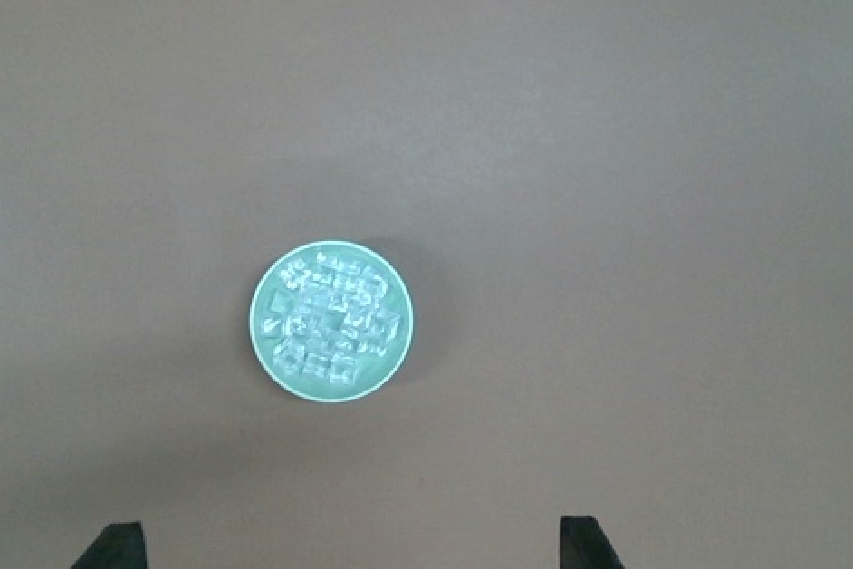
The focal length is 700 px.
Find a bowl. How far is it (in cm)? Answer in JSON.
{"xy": [328, 323], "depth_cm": 59.9}
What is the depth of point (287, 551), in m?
0.645
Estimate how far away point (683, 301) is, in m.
0.653
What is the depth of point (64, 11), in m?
0.599
